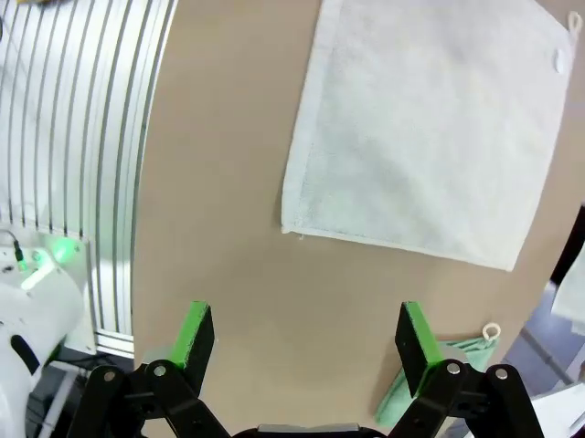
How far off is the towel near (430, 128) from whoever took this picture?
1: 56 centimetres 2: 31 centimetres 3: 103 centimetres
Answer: 2
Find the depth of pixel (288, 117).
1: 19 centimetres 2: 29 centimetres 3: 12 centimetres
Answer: 2
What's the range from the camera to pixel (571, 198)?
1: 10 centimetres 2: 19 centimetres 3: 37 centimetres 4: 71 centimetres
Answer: 3
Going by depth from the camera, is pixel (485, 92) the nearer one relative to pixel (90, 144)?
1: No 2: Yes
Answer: 2
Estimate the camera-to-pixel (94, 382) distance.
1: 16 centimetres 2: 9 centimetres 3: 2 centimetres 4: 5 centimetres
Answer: 2
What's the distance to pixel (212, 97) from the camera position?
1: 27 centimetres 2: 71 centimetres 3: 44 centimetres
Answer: 1
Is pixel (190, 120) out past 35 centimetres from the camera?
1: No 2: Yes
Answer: 1
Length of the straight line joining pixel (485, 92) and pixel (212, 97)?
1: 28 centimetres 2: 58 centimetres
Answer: 1
